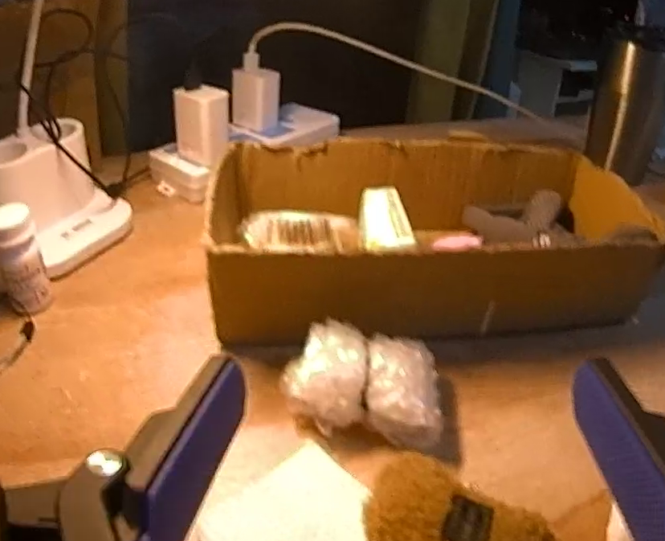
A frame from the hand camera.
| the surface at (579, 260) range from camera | 0.232 metres |
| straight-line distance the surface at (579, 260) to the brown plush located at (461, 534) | 0.156 metres |
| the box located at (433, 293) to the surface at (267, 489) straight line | 0.123 metres |
